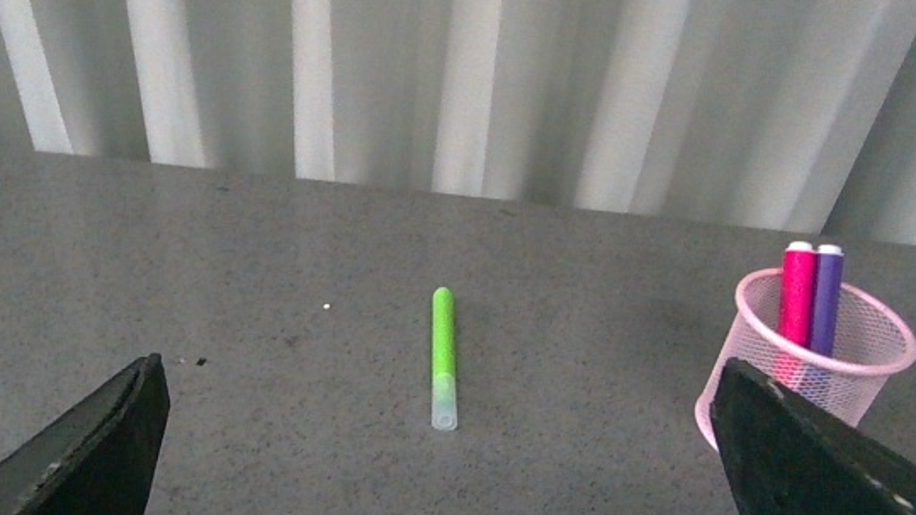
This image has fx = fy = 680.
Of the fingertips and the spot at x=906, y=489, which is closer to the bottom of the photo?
the spot at x=906, y=489
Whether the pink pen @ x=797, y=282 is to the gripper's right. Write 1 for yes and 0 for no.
1
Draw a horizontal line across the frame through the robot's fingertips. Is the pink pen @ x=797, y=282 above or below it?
above
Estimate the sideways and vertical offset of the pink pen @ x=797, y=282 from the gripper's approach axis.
23.2 cm right, 14.1 cm down
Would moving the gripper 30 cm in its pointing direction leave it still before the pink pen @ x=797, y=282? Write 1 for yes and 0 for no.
0
